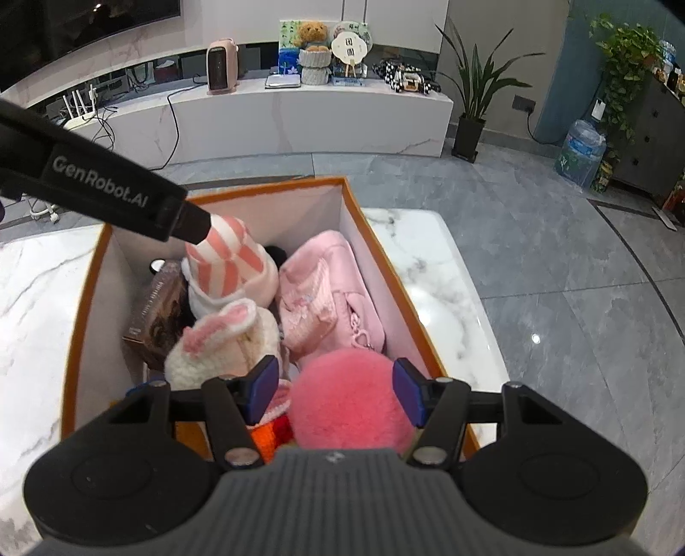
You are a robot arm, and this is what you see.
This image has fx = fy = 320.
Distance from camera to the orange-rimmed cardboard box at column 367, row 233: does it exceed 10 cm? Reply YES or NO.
YES
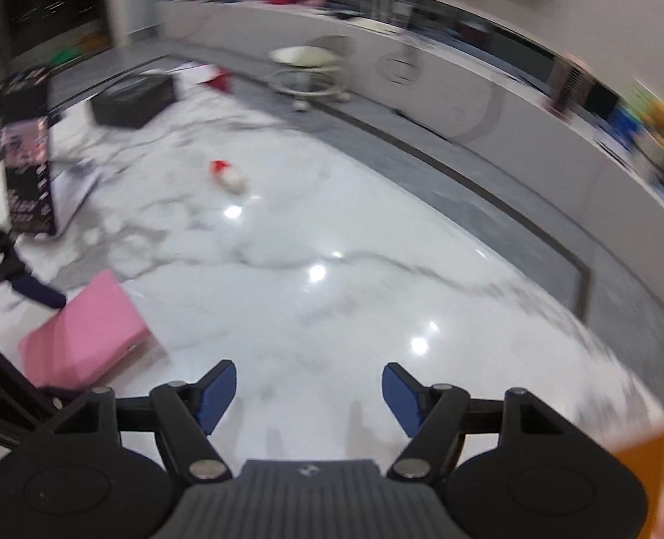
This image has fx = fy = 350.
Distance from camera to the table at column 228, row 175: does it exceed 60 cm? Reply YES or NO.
NO
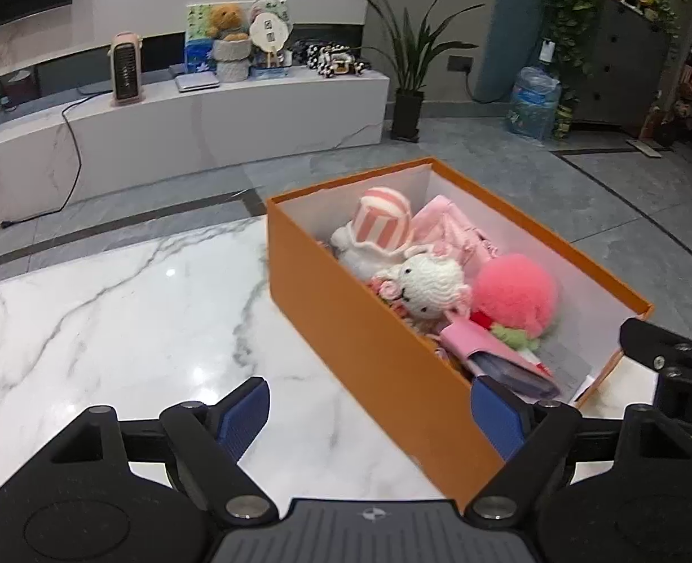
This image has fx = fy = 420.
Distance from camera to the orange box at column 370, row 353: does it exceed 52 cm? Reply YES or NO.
NO
